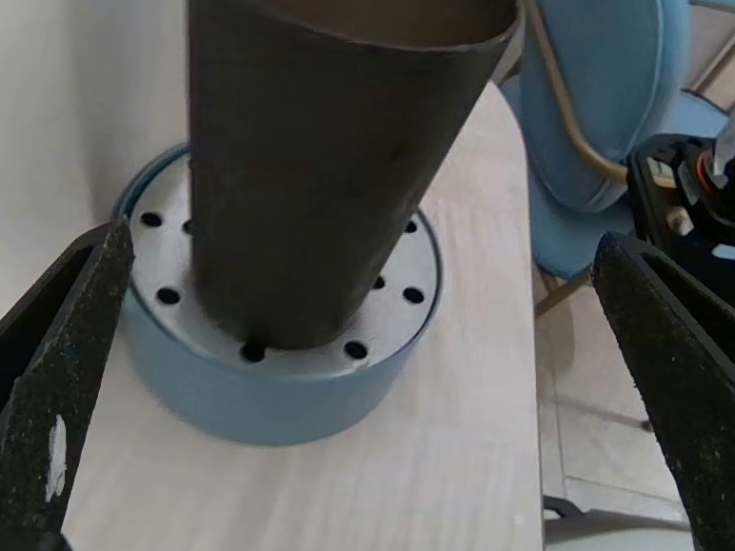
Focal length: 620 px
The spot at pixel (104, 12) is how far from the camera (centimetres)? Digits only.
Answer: 15.5
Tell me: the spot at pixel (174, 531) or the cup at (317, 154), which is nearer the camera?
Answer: cup at (317, 154)
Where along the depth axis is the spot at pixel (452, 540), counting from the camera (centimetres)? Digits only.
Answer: 22.5
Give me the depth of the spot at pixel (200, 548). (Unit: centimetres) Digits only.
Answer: 20.1
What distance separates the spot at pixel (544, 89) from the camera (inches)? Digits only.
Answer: 35.7
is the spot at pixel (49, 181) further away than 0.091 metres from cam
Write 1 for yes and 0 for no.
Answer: 1
